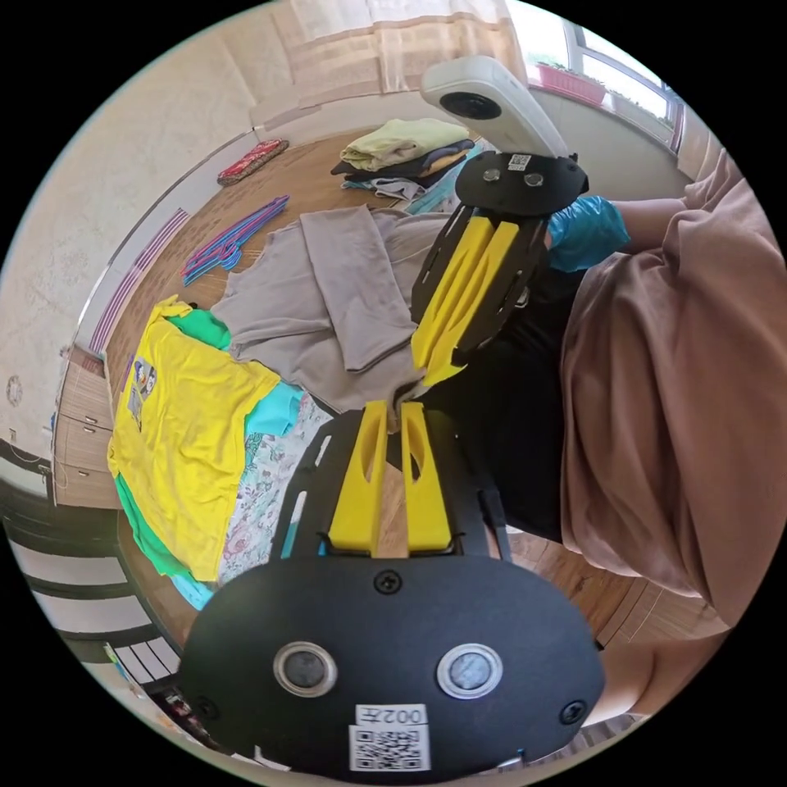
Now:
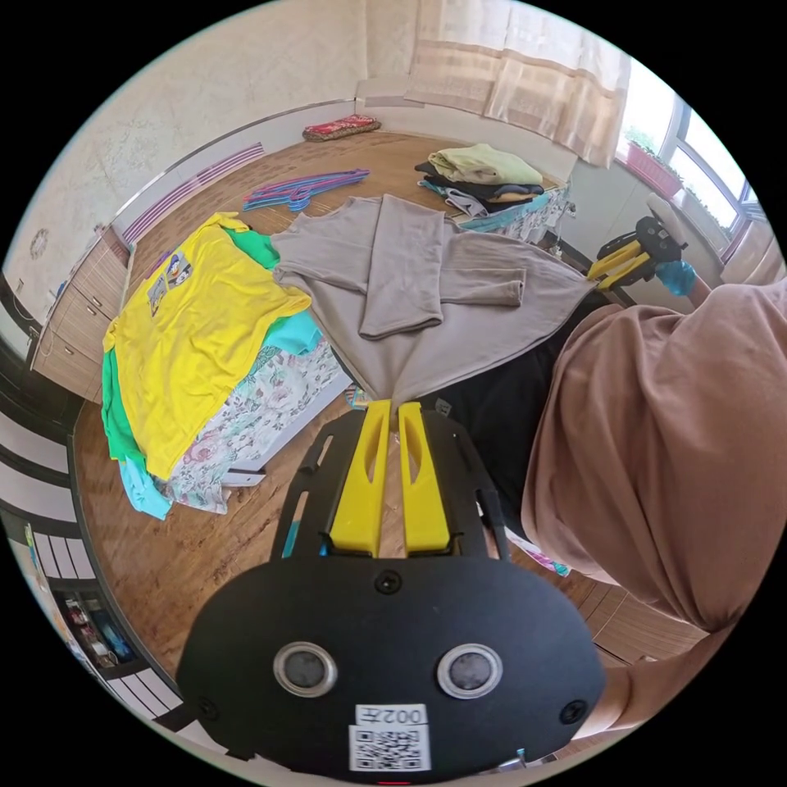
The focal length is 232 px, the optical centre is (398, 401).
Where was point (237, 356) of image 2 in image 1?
[226, 455]
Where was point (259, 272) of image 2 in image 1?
[215, 356]
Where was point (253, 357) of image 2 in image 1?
[242, 450]
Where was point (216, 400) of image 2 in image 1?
[227, 500]
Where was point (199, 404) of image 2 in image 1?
[215, 508]
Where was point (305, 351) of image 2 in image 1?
[288, 425]
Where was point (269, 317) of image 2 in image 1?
[241, 408]
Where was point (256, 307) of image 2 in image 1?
[224, 398]
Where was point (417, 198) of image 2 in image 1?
[346, 203]
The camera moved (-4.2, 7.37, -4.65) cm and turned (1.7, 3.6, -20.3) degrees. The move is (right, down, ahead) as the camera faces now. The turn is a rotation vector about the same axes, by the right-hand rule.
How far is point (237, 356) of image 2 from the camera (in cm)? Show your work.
Match in image 1: (226, 455)
Lens distortion: too large to triangulate
Depth by eye ≈ 36.5 cm
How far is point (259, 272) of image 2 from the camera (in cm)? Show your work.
Match in image 1: (215, 356)
Lens distortion: too large to triangulate
Depth by eye ≈ 41.2 cm
